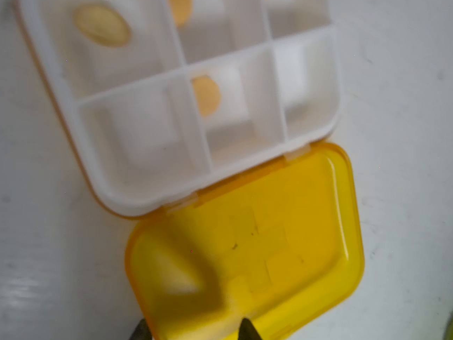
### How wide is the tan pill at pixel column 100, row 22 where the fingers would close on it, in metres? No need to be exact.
0.01 meters

